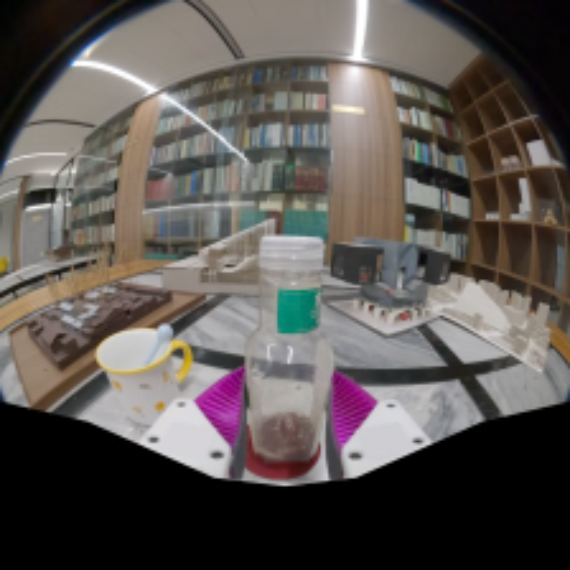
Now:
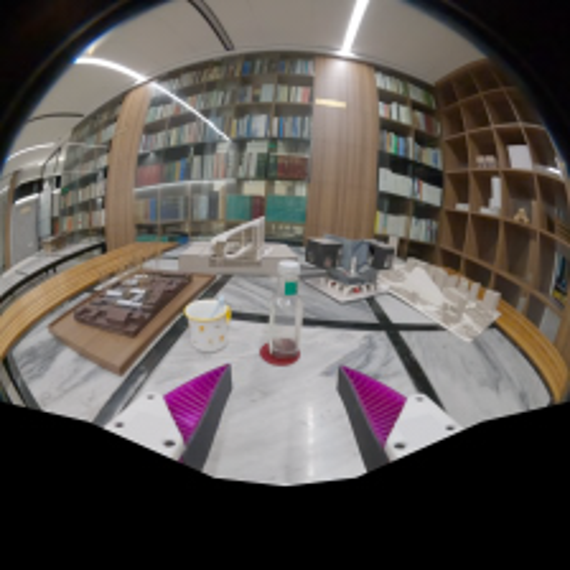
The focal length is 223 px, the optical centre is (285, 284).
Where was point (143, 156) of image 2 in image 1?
[154, 170]
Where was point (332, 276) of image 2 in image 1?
[368, 296]
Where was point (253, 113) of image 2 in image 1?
[267, 122]
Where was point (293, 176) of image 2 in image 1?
[313, 189]
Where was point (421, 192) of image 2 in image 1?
[449, 203]
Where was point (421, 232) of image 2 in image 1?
[451, 248]
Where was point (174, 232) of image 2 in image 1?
[186, 252]
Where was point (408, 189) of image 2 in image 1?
[436, 201]
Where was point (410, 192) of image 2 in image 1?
[439, 203]
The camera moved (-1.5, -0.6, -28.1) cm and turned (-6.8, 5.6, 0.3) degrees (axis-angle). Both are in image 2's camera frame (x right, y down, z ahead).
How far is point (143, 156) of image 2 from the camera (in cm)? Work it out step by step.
Same point in image 1: (154, 170)
Lens distortion: too large to triangulate
Depth ≈ 211.3 cm
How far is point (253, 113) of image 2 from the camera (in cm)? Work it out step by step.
Same point in image 1: (267, 122)
Lens distortion: too large to triangulate
Depth ≈ 195.3 cm
